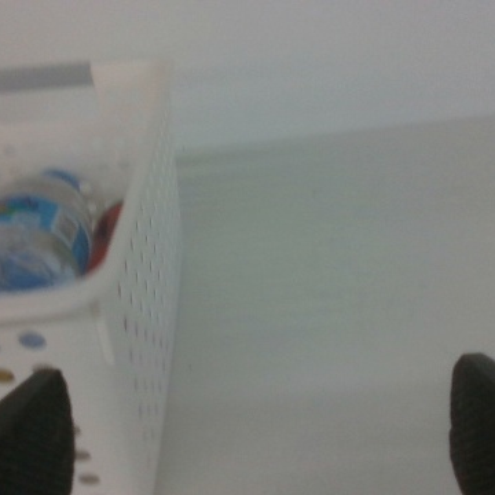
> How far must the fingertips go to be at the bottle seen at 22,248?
233 mm.
